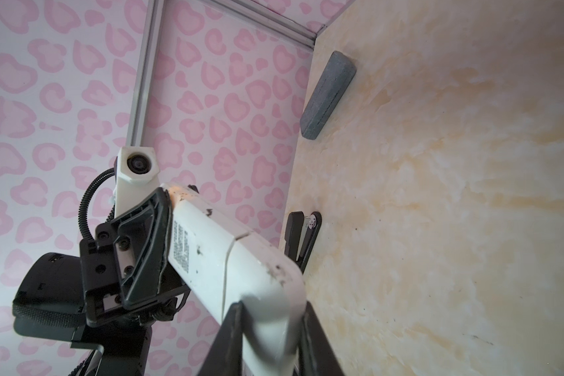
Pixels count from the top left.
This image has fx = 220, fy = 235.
Prompt: Distance from the jaw tips to the grey block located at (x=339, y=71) along the approach axis?
Response: 16 in

Prompt: You're looking through the wrist camera. How would you move to aim straight at the grey block?
Response: Right 5 in, up 3 in

